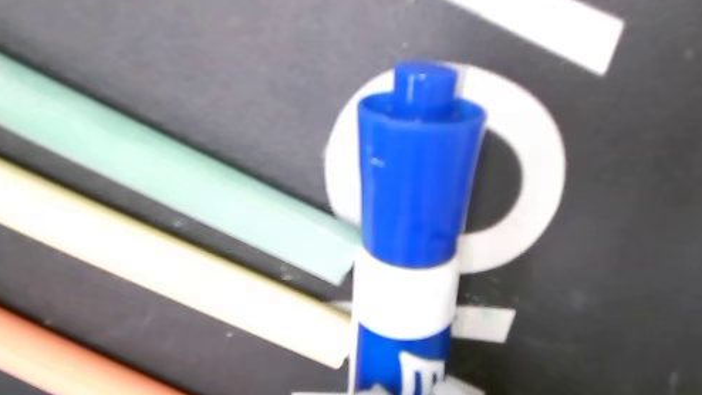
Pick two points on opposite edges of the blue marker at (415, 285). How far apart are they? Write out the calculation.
True size ≈ 1.6 cm
Endpoints: (355, 284), (457, 287)
Apparent size = √((457 − 355)² + (287 − 284)²) = 102 px
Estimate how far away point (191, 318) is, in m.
0.097
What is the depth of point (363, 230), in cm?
7.4
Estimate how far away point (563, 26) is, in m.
0.071
